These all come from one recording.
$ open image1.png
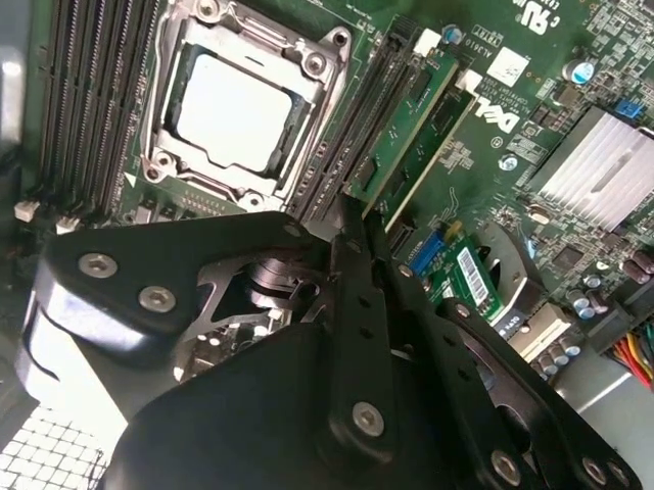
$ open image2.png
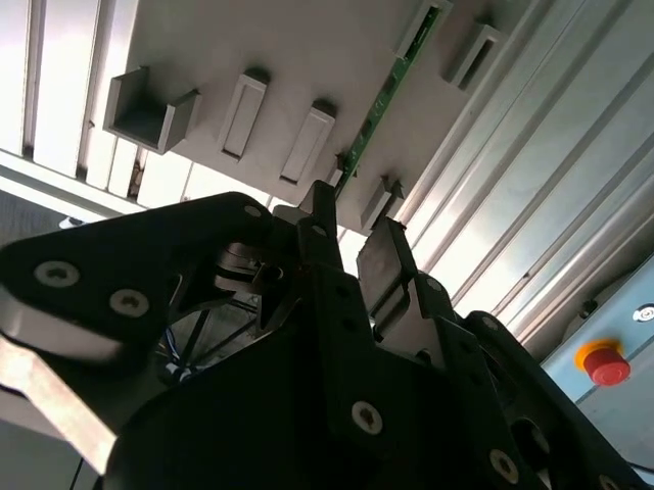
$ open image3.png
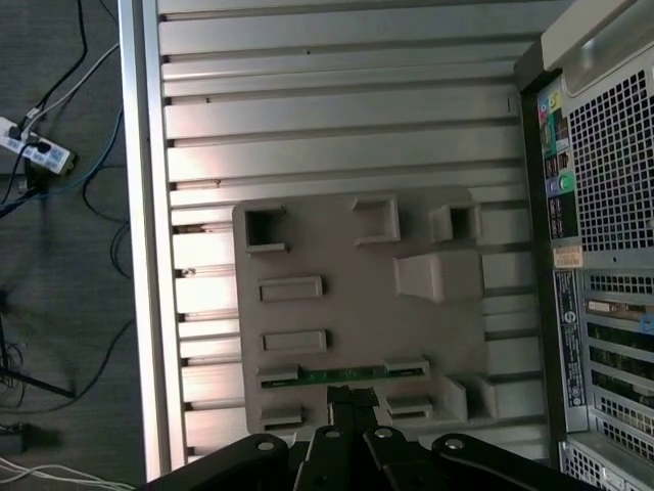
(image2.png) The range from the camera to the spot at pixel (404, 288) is 126 millimetres.
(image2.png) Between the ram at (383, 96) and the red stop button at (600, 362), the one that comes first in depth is the ram.
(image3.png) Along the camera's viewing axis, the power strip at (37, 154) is 1156 millimetres out.
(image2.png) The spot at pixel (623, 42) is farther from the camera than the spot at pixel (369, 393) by 172 millimetres.
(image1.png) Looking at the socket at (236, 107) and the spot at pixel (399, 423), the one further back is the socket at (236, 107).
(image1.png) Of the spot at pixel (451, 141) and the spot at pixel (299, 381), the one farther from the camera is the spot at pixel (451, 141).
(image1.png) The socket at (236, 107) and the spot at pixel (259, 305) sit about 100 millimetres from each other.
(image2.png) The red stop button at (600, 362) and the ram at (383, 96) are 258 millimetres apart.
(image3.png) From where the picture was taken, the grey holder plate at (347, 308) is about 359 millimetres away.
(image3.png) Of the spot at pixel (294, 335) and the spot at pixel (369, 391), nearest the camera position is the spot at pixel (369, 391).
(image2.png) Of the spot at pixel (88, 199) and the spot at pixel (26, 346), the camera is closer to the spot at pixel (26, 346).
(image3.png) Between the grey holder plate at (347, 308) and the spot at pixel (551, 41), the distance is 268 millimetres.
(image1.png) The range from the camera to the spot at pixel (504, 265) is 154 millimetres.
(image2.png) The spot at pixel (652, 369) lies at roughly 336 millimetres from the camera.
